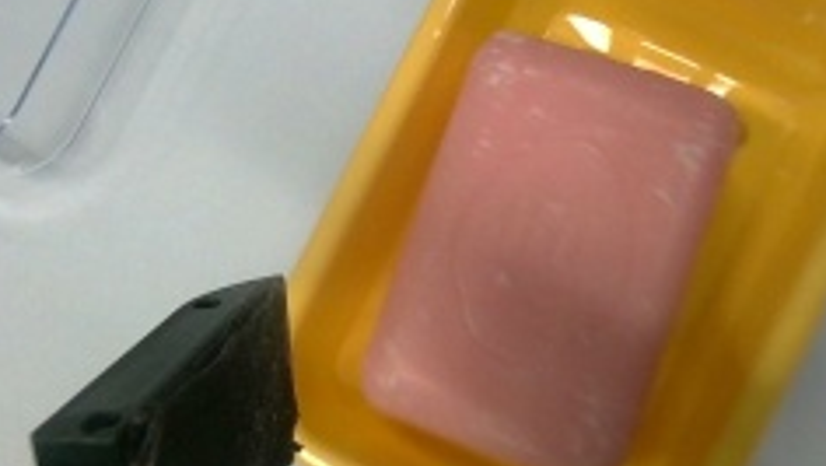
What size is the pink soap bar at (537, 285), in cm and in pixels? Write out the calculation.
Actual span ~ 7.5 cm
Edges: (478, 451), (617, 65)
Span in the image = sqrt((617 - 478)**2 + (451 - 65)**2) = 410 px
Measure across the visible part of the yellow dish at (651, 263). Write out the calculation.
Actual span ~ 9.3 cm
Edges: (371, 120), (807, 343)
Span in the image = sqrt((807 - 371)**2 + (343 - 120)**2) = 490 px
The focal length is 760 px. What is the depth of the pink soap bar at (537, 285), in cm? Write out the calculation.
Depth = focal length * actual span / span in the image = 760 * 7.5 / 410 = 13.9 cm
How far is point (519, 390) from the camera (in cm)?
13.7
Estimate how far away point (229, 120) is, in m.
0.193
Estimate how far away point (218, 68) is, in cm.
19.4
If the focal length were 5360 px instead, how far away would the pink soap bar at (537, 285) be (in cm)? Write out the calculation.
Depth = focal length * actual span / span in the image = 5360 * 7.5 / 410 = 98.0 cm
